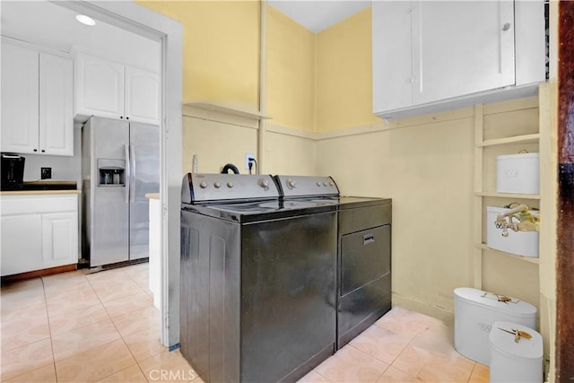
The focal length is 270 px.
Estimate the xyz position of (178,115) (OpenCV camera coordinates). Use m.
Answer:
(-0.71, -0.50, 1.77)

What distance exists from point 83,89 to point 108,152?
759 mm

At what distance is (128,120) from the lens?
136 inches

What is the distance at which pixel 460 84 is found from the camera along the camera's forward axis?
1701 millimetres

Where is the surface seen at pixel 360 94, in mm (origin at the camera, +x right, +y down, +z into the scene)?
(690, -903, 2537)

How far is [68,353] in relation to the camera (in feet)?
5.59

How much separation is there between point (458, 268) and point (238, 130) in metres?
1.98

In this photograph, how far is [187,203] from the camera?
1637 mm

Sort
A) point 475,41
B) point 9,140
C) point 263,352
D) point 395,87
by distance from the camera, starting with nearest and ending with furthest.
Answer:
point 263,352 → point 475,41 → point 395,87 → point 9,140

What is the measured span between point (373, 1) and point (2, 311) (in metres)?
3.85

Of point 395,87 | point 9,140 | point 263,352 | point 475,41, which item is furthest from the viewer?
point 9,140

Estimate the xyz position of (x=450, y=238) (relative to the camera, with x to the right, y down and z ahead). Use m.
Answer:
(1.23, 0.35, 2.05)

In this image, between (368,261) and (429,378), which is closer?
(429,378)

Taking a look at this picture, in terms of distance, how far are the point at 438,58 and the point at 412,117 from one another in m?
0.50

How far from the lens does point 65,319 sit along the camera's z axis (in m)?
2.12

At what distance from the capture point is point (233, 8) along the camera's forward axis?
212cm

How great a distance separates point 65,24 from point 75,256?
2.49 metres

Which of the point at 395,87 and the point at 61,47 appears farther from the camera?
the point at 61,47

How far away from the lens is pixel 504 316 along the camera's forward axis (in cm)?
158

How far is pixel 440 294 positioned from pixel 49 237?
13.1ft

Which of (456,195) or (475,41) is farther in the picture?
(456,195)

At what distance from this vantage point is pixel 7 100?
116 inches

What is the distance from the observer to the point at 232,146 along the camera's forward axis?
84.5 inches
